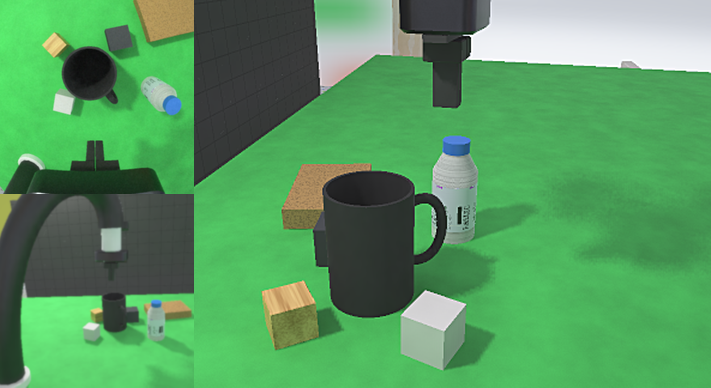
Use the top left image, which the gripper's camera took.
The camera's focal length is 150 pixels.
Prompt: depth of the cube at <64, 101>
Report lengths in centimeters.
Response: 29.5 centimeters

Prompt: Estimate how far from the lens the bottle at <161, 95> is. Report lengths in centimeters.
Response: 23.1 centimeters

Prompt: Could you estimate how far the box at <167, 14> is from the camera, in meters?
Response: 0.241 meters

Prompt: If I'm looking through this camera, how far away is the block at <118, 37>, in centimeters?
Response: 24.8 centimeters

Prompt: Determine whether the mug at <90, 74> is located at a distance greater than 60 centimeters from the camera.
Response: No

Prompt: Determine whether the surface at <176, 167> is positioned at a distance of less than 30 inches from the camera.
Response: Yes

